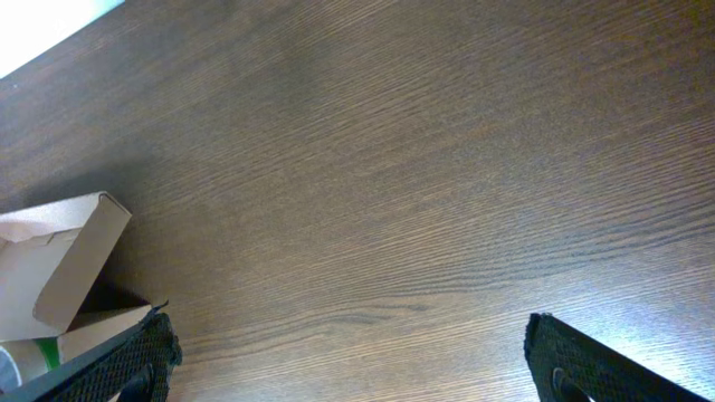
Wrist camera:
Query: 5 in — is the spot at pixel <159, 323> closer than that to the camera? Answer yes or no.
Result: yes
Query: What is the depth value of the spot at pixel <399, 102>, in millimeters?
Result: 338 mm
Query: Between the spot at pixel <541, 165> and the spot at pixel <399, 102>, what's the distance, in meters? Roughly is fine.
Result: 0.14 m
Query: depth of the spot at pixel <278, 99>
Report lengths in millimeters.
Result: 370 mm
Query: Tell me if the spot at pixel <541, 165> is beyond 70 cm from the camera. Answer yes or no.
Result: no
